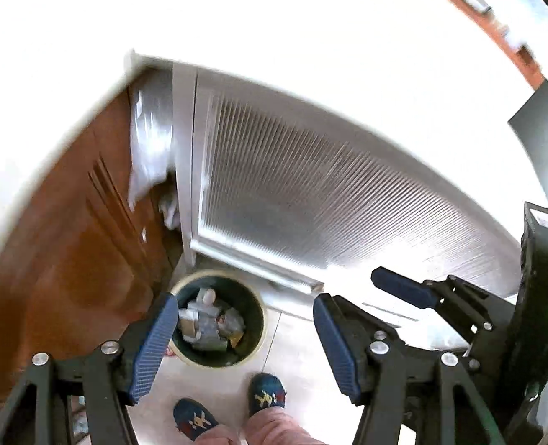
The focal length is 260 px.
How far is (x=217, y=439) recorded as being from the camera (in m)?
0.482

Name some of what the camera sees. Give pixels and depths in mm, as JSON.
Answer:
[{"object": "bin", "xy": [218, 318], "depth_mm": 682}]

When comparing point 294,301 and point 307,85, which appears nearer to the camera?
point 307,85

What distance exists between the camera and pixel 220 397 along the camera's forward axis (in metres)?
0.642

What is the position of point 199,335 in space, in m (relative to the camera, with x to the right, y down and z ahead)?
(-0.200, 0.310, 0.646)

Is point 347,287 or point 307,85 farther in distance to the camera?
point 347,287

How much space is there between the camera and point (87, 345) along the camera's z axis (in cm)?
27.1

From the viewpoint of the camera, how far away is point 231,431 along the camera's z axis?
576 millimetres

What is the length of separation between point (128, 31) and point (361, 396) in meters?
0.249

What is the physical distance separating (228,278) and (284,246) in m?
0.274

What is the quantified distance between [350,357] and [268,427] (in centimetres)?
70.2

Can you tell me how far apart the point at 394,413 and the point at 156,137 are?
0.836ft

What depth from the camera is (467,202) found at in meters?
0.159

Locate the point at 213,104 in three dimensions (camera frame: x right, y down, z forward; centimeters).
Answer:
(-4.0, -8.3, 16.6)

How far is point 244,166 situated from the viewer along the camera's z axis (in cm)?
23.5

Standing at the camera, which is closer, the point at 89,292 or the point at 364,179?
the point at 364,179

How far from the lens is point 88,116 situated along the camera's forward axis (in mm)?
128

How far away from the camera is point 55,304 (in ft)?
0.548
